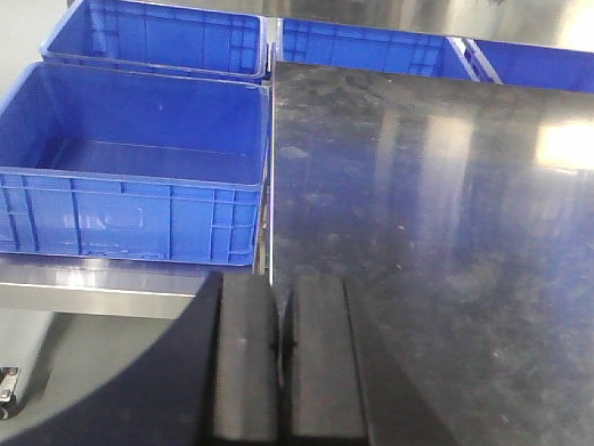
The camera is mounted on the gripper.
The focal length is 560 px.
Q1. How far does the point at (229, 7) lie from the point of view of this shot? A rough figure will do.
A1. The camera sees the point at (229, 7) at a depth of 52 centimeters.

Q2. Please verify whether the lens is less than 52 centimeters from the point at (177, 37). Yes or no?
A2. No

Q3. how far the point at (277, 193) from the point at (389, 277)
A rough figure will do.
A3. Straight-line distance, the point at (277, 193) to the point at (389, 277): 10 centimeters.

